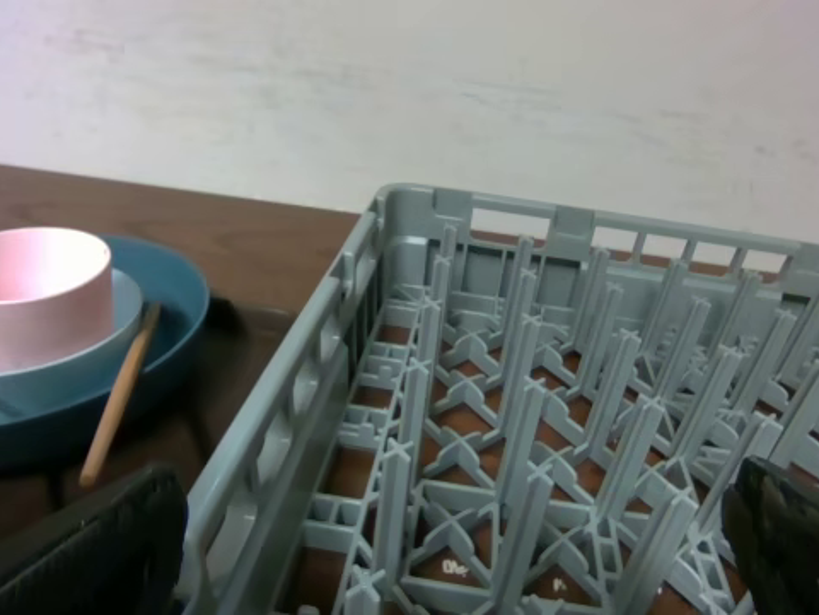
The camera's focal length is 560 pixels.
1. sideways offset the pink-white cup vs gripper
Left: 23.2 cm.
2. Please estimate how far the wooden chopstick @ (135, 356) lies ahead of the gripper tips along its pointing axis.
17.5 cm.
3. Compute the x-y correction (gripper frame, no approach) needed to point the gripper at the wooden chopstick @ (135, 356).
Left: 16.2 cm; down: 7.2 cm.
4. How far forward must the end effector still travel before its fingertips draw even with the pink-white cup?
20.2 cm.
